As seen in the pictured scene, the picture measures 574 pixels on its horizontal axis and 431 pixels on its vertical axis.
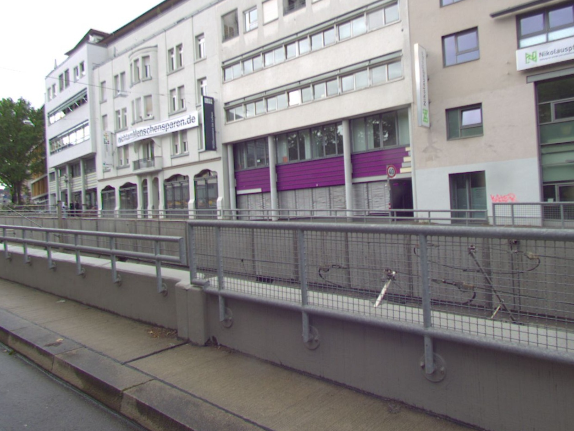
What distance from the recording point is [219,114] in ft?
114

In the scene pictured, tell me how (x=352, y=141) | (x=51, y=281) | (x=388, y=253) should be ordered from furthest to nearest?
(x=352, y=141) → (x=388, y=253) → (x=51, y=281)

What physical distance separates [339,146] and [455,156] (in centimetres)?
1108

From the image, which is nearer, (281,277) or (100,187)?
(281,277)

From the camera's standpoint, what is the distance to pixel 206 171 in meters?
36.2

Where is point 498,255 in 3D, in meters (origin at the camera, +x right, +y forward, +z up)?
(4.77, 10.18, -0.88)

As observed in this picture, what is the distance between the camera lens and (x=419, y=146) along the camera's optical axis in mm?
23716

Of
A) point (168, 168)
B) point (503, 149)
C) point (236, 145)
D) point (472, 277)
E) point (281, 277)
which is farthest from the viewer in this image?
point (168, 168)

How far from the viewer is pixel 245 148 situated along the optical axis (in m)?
34.3

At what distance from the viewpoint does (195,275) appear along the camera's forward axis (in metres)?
18.2

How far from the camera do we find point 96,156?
48623 millimetres

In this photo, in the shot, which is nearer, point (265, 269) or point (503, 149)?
point (265, 269)

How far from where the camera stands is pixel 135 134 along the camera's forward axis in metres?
41.9

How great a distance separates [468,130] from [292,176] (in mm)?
12371

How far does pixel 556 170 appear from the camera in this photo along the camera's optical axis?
1998cm

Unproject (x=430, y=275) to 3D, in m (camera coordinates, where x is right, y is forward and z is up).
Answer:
(3.57, 11.26, -1.45)

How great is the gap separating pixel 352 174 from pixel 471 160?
24.8ft

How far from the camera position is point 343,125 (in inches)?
1077

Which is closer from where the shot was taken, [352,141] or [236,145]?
[352,141]

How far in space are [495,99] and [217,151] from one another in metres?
20.6

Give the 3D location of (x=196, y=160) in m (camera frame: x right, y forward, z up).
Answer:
(-7.17, 36.84, 4.24)

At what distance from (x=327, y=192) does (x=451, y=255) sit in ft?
60.7

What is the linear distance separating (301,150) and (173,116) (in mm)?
11317
